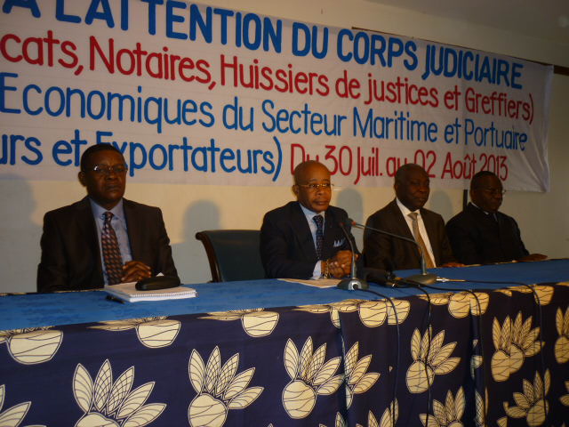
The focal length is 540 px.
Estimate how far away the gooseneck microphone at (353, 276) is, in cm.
224.5
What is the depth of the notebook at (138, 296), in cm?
195.0
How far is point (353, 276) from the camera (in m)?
2.185
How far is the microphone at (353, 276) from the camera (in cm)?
224.5
